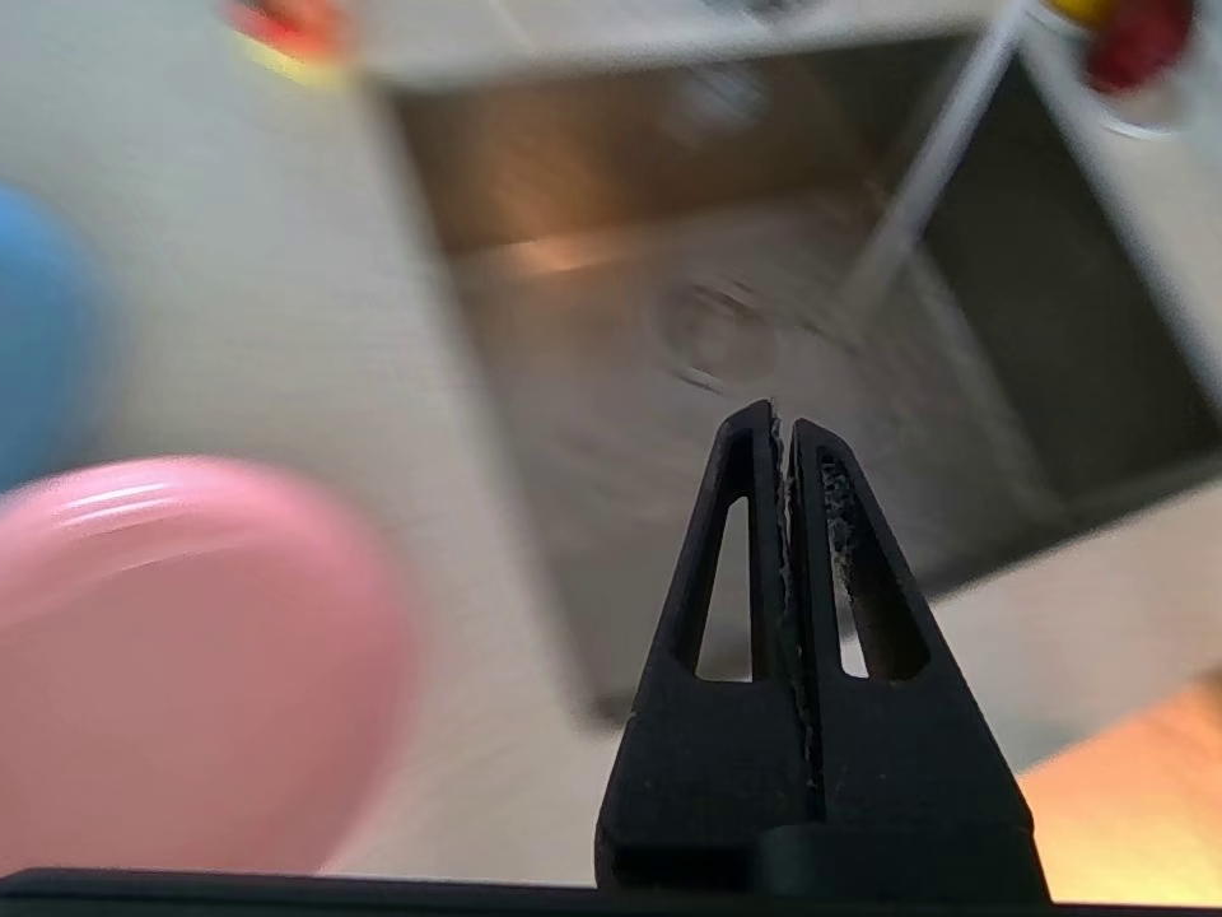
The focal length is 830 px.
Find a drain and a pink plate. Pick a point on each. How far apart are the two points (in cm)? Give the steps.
Drain: pixel (718, 335), depth ≈ 73.8 cm
Pink plate: pixel (147, 647), depth ≈ 36.6 cm
Difference in the image plane ≈ 33.2 cm
Depth difference = 73.8 - 36.6 = 37.2 cm
Distance = √(difference in the image plane² + depth difference²) = √(33.2² + 37.2²) = 49.9 cm
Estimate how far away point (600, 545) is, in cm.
62.2
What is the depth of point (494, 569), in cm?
40.4
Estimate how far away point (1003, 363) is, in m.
0.769
